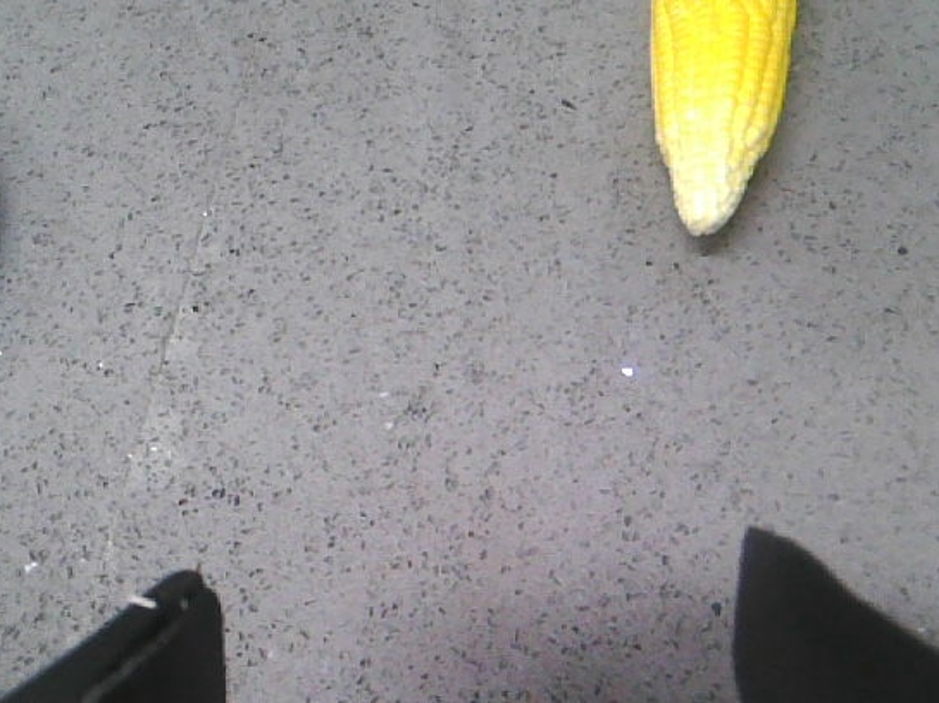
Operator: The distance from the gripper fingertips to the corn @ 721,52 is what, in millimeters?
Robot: It's 226 mm.
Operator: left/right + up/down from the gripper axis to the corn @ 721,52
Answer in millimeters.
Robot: It's 76 mm right and 77 mm up.
